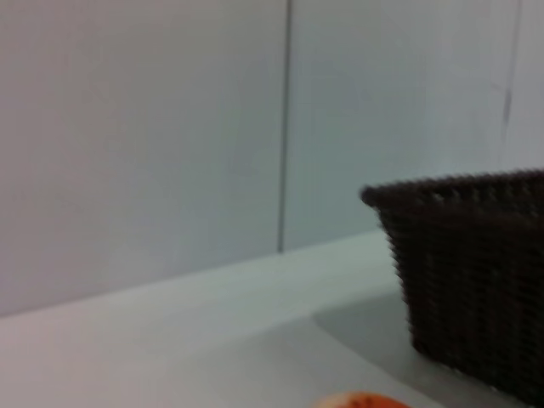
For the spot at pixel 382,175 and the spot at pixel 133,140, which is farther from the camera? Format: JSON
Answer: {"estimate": "spot at pixel 382,175"}
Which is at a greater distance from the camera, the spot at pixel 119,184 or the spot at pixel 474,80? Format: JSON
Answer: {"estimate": "spot at pixel 474,80"}
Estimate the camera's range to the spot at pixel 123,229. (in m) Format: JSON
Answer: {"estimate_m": 0.470}
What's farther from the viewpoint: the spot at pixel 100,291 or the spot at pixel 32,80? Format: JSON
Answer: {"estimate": "spot at pixel 100,291"}
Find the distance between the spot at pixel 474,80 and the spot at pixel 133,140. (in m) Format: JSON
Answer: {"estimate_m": 0.477}
